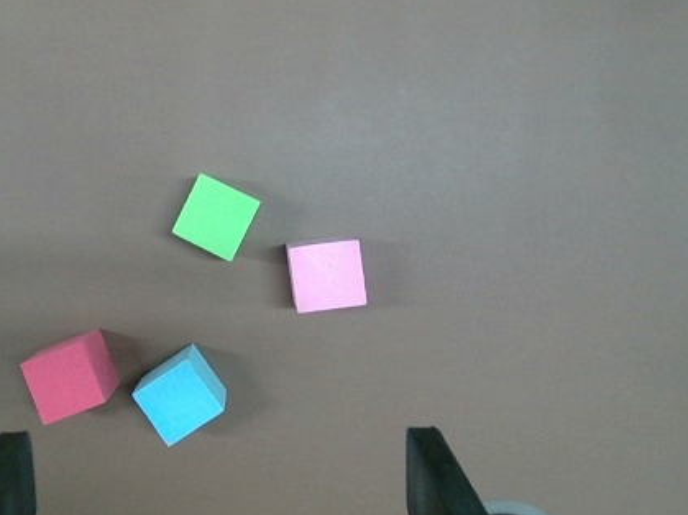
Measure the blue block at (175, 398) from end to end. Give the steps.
Actual span ≈ 7.0 cm
Edges: (148, 417), (214, 373)
Span in pixels = √((214 - 148)² + (417 - 373)²) = 79 px
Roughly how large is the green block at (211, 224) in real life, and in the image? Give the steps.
Actual span ≈ 5.8 cm
Edges: (201, 246), (230, 187)
Span in pixels = √((230 - 201)² + (246 - 187)²) = 66 px
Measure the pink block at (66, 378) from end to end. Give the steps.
Actual span ≈ 7.5 cm
Edges: (32, 392), (111, 361)
Span in pixels = √((111 - 32)² + (392 - 361)²) = 85 px
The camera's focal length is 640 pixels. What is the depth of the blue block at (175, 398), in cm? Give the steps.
Depth = focal length × actual span / span in pixels = 640 × 7.0 / 79 = 56.7 cm
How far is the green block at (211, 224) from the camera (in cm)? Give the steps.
Depth = focal length × actual span / span in pixels = 640 × 5.8 / 66 = 56.2 cm
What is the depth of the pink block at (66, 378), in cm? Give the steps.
Depth = focal length × actual span / span in pixels = 640 × 7.5 / 85 = 56.5 cm
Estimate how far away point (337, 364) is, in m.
0.624
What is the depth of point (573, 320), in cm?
62.1
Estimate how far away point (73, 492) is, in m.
0.627
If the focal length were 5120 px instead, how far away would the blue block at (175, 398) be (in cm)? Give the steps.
Depth = focal length × actual span / span in pixels = 5120 × 7.0 / 79 = 453.7 cm
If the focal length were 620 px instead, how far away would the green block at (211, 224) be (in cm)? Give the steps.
Depth = focal length × actual span / span in pixels = 620 × 5.8 / 66 = 54.5 cm
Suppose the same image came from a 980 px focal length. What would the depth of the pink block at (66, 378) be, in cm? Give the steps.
Depth = focal length × actual span / span in pixels = 980 × 7.5 / 85 = 86.5 cm
